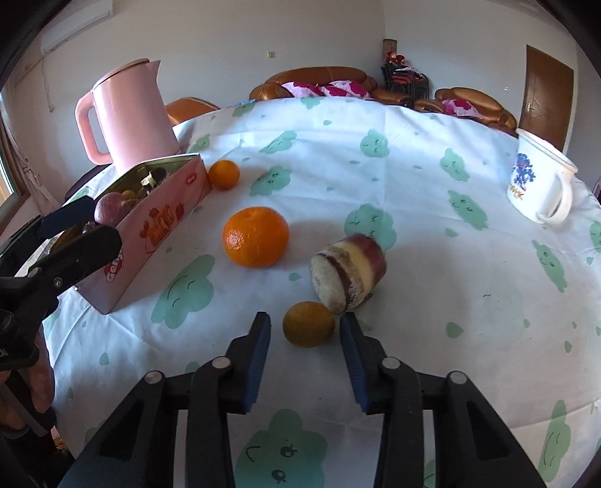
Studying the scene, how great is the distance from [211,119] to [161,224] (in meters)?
0.314

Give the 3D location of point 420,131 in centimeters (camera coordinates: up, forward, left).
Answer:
(17.3, 28.8, -18.0)

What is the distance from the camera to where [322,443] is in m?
0.080

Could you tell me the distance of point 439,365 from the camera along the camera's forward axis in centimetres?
10.0

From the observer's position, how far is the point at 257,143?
14.15 inches

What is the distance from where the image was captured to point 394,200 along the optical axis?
0.694 feet

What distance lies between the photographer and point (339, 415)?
9.1 cm

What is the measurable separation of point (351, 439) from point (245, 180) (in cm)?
26.9

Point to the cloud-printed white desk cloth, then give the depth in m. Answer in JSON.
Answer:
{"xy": [433, 263], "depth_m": 0.152}

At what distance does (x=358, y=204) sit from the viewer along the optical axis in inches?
8.28

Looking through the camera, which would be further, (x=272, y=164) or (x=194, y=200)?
(x=272, y=164)

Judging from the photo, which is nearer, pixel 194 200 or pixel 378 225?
pixel 378 225

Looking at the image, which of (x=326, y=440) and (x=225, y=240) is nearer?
(x=326, y=440)

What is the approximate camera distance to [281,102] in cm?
36.8

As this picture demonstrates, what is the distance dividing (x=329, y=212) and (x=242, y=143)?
0.824 feet

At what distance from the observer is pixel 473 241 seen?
0.162 metres

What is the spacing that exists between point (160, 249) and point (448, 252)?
0.844ft

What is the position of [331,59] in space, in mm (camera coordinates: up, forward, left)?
(2700, 2570, -428)
